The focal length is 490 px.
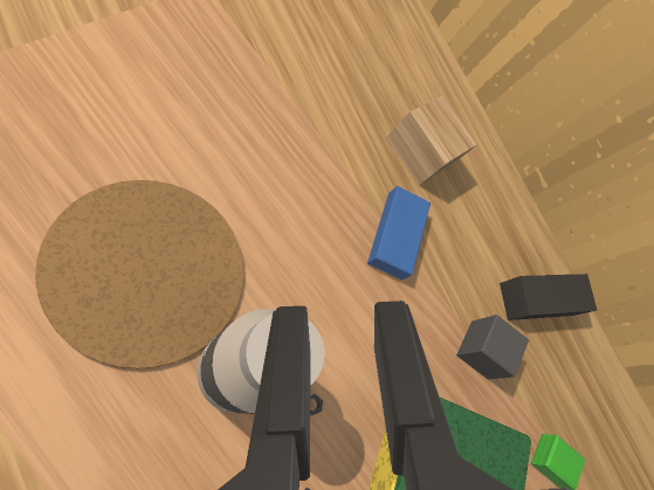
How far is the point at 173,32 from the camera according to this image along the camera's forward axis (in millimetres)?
311

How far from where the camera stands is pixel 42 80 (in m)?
0.273

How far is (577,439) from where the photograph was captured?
0.328m

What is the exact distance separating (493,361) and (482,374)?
2.5 centimetres

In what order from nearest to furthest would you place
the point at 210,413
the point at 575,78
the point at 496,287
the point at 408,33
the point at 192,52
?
the point at 210,413 < the point at 192,52 < the point at 496,287 < the point at 408,33 < the point at 575,78

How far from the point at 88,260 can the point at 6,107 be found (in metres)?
0.095

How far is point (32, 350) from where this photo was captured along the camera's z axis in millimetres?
233

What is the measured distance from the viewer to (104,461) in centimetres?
23.0

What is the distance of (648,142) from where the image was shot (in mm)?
531

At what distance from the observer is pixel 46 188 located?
256 mm

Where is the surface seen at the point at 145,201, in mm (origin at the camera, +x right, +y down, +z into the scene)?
(-99, -24, 269)

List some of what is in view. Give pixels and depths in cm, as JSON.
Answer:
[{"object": "nut", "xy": [318, 404], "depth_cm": 27.0}, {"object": "block", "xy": [399, 233], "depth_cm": 30.9}, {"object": "bottle", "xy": [243, 361], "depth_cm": 18.1}, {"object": "coaster", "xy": [139, 274], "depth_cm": 25.6}]

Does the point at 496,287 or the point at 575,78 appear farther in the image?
the point at 575,78

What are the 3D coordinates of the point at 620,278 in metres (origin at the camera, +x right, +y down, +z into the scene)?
(0.369, 0.043, 0.614)

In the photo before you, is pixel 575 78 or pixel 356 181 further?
pixel 575 78

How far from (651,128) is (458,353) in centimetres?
39.2

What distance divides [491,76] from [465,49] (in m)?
0.060

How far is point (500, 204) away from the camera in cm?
36.7
